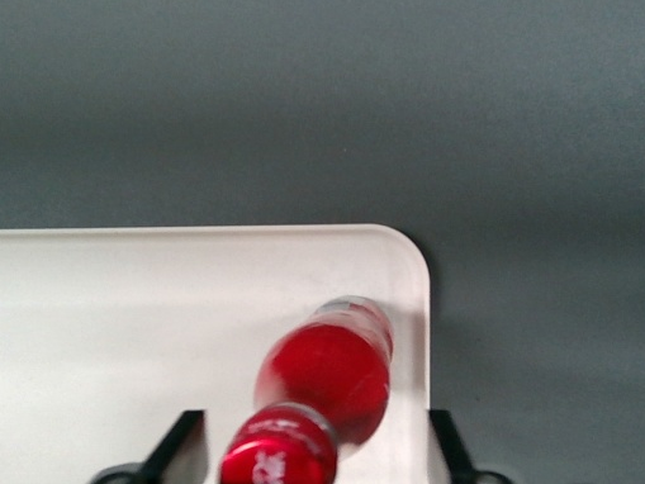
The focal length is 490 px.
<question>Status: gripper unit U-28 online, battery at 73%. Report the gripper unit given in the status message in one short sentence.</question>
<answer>The gripper unit is U-28.</answer>
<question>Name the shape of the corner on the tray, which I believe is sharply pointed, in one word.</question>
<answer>Rounded</answer>
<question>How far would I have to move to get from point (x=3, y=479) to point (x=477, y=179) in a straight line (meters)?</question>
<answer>0.357 m or so.</answer>
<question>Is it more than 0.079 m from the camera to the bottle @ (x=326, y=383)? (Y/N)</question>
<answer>Y</answer>
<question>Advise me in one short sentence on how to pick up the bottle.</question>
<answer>Grip the bottle gently around its body so that it isn't crushed or dropped.</answer>
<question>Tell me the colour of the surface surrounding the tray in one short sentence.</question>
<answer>The surface around the tray is dark grey.</answer>
